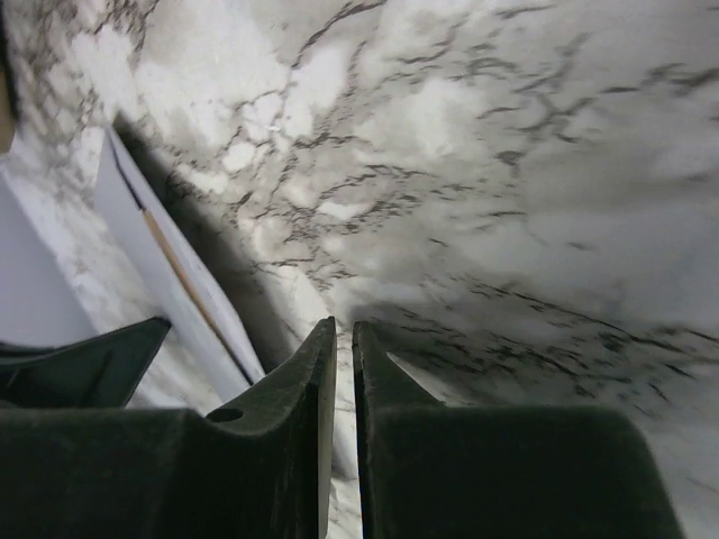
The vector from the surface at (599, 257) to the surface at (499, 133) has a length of 3.1 centimeters.
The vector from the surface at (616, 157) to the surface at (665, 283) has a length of 2.5 centimeters.
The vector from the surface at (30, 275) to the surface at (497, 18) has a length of 69.3 centimeters.
